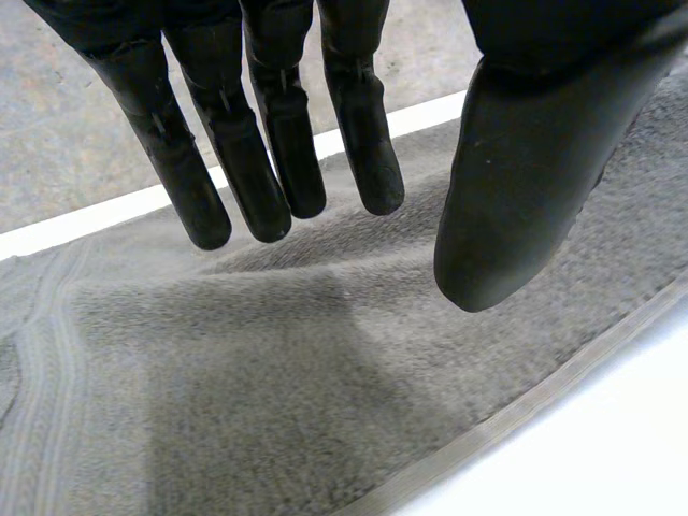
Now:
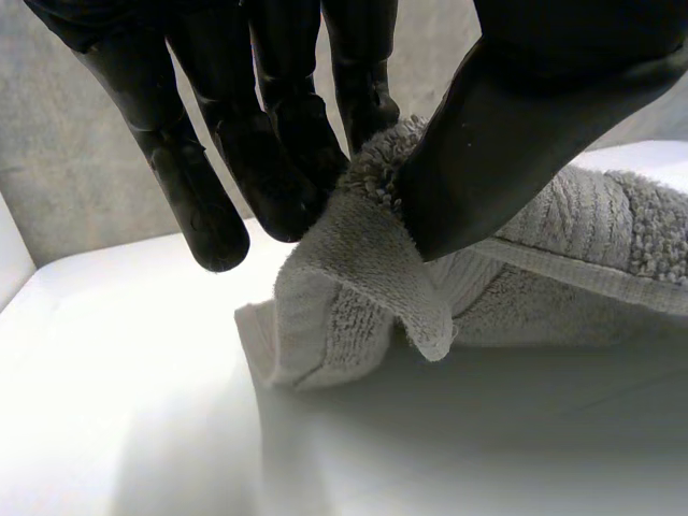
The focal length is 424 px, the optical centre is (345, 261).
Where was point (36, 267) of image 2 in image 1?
out of view
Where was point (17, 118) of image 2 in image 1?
out of view
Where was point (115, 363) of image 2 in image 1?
out of view
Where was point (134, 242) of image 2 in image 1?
[7, 233]
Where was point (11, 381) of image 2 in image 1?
out of view
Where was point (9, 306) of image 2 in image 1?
out of view
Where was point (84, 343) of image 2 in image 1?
out of view
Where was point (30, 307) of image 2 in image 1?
out of view
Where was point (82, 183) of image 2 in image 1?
out of view
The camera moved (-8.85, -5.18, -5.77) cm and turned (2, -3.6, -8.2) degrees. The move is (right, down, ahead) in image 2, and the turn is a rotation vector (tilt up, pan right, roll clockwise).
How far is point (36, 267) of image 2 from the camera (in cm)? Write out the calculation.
In image 1: out of view, so can't triangulate
Estimated depth ≈ 61.8 cm
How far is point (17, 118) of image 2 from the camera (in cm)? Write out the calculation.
In image 1: out of view, so can't triangulate
Estimated depth ≈ 56.0 cm
